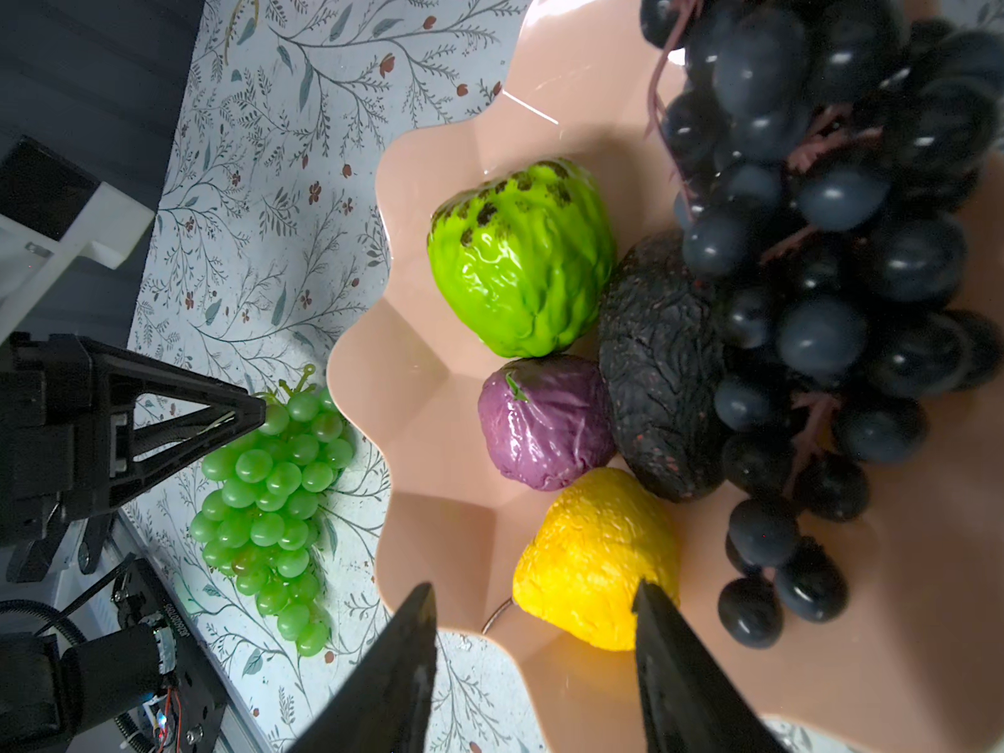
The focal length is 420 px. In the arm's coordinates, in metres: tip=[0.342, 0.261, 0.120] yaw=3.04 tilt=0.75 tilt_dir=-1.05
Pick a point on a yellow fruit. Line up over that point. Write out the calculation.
Yellow fruit: at (590, 555)
Going straight down, the gripper lands at: (604, 562)
Error right in the image ≈ -0.004 m
Error up in the image ≈ 0.002 m
Image right, in the arm's axes = (cos(yaw), sin(yaw)) = (cos(3.04), sin(3.04)) = (-0.995, 0.101)
Image up, in the arm's axes = (-sin(yaw), cos(yaw)) = (-0.101, -0.995)
Move = error right · image right + error up · image up = -0.004 · (-0.995, 0.101) + 0.002 · (-0.101, -0.995) = (0.004, -0.002) m
New position = tip + move = (0.342, 0.261) + (0.004, -0.002) = (0.346, 0.259) m
Distance to move = √(0.004² + (-0.002)²) = 0.004 m
Lined up to begin with (within 0.02 m)? 0.004 < 0.02, so yes
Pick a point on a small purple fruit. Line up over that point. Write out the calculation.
Small purple fruit: at (544, 424)
Going straight down, the gripper lands at: (604, 562)
Error right in the image ≈ -0.026 m
Error up in the image ≈ 0.039 m
Image right, in the arm's axes = (cos(yaw), sin(yaw)) = (cos(3.04), sin(3.04)) = (-0.995, 0.101)
Image up, in the arm's axes = (-sin(yaw), cos(yaw)) = (-0.101, -0.995)
Move = error right · image right + error up · image up = -0.026 · (-0.995, 0.101) + 0.039 · (-0.101, -0.995) = (0.022, -0.041) m
New position = tip + move = (0.342, 0.261) + (0.022, -0.041) = (0.364, 0.220) m
Distance to move = √(0.022² + (-0.041)²) = 0.047 m
Lined up to begin with (within 0.02 m)? 0.047 ≥ 0.02, so no
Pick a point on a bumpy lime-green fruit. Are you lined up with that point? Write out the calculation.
Bumpy lime-green fruit: at (522, 261)
Going straight down, the gripper lands at: (604, 562)
Error right in the image ≈ -0.024 m
Error up in the image ≈ 0.089 m
Image right, in the arm's axes = (cos(yaw), sin(yaw)) = (cos(3.04), sin(3.04)) = (-0.995, 0.101)
Image up, in the arm's axes = (-sin(yaw), cos(yaw)) = (-0.101, -0.995)
Move = error right · image right + error up · image up = -0.024 · (-0.995, 0.101) + 0.089 · (-0.101, -0.995) = (0.015, -0.091) m
New position = tip + move = (0.342, 0.261) + (0.015, -0.091) = (0.357, 0.170) m
Distance to move = √(0.015² + (-0.091)²) = 0.092 m
Lined up (within 0.02 m)? 0.092 ≥ 0.02, so no
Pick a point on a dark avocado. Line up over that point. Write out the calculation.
Dark avocado: at (654, 365)
Going straight down, the gripper lands at: (604, 562)
Error right in the image ≈ 0.014 m
Error up in the image ≈ 0.057 m
Image right, in the arm's axes = (cos(yaw), sin(yaw)) = (cos(3.04), sin(3.04)) = (-0.995, 0.101)
Image up, in the arm's axes = (-sin(yaw), cos(yaw)) = (-0.101, -0.995)
Move = error right · image right + error up · image up = 0.014 · (-0.995, 0.101) + 0.057 · (-0.101, -0.995) = (-0.020, -0.055) m
New position = tip + move = (0.342, 0.261) + (-0.020, -0.055) = (0.322, 0.206) m
Distance to move = √((-0.020)² + (-0.055)²) = 0.059 m
Lined up to begin with (within 0.02 m)? 0.059 ≥ 0.02, so no
